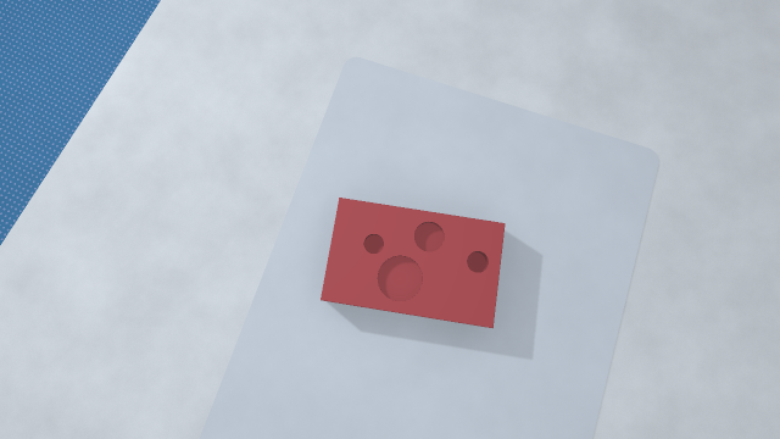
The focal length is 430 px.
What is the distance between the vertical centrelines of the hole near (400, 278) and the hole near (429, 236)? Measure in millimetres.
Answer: ~39 mm
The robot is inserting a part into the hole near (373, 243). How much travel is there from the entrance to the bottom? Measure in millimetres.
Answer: ~6 mm
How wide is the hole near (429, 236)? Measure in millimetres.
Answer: ~23 mm
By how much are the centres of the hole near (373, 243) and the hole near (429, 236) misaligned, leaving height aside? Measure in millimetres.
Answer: ~42 mm
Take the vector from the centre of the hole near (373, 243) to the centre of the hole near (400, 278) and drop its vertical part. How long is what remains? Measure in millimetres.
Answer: ~33 mm
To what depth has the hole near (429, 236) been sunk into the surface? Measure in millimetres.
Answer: ~5 mm
